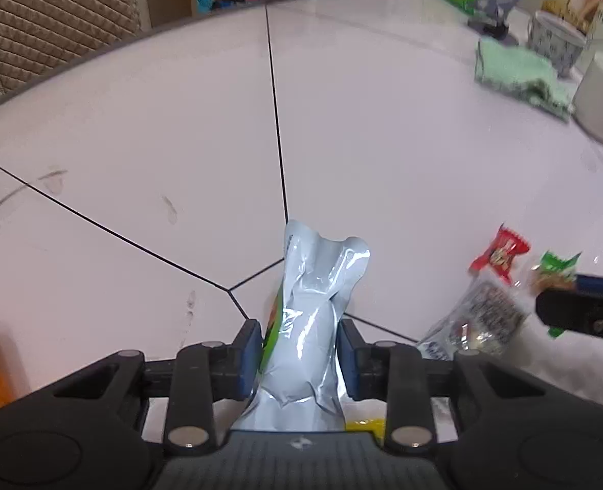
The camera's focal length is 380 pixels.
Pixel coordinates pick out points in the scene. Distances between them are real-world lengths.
How far off is the spot at (114, 146) from the spot at (92, 140)?
0.026 m.

between the spot at (90, 300) and the spot at (304, 297) which is further from camera
The spot at (90, 300).

Say the depth of the spot at (114, 146).
0.278 m.

What's the distance to the spot at (92, 140) from the camera position?
0.281 m.

What's the z-distance of the spot at (111, 237) from the camera?
0.232 m.

Give the 3D distance separating the spot at (90, 300) and the spot at (111, 237).
0.047 m.

Where along the depth axis is the spot at (452, 155), counting from the camera?
0.300 m.

Compute the depth of the spot at (186, 339) in camera coordinates.
0.201 m.

